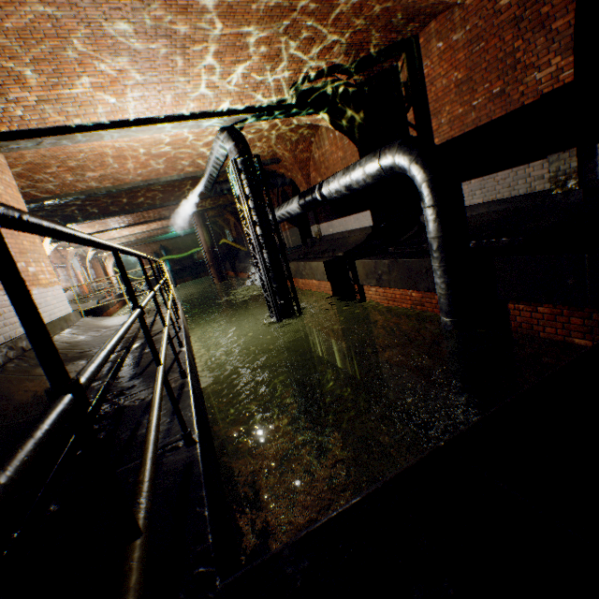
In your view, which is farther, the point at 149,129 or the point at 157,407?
the point at 149,129

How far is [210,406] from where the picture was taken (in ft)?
21.4

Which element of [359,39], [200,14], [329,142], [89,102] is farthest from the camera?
[329,142]

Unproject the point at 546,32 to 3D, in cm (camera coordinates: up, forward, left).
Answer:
(425, 477, -392)

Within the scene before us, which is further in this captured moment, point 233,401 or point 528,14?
point 233,401

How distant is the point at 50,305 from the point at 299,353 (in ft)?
20.0

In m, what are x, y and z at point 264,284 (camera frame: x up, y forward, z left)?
(0.47, 9.14, 1.07)

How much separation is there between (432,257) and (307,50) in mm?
5213

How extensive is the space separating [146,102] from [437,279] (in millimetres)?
6952

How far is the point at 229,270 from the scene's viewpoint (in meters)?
27.8

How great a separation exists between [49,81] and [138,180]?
6.14 metres

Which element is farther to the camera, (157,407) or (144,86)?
(144,86)

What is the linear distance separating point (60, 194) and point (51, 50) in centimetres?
716

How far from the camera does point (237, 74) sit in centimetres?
646

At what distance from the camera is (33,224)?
67cm

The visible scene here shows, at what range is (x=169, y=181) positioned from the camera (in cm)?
1170

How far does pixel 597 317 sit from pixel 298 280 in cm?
988

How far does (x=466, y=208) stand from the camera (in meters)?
7.17

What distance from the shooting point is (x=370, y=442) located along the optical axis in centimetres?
830

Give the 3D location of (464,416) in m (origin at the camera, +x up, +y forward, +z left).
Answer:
(-2.25, 5.74, -3.17)

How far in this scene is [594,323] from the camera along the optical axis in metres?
3.79

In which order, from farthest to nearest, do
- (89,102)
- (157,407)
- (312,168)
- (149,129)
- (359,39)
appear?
(312,168) > (149,129) > (359,39) > (89,102) > (157,407)

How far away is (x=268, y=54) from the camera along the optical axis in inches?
244
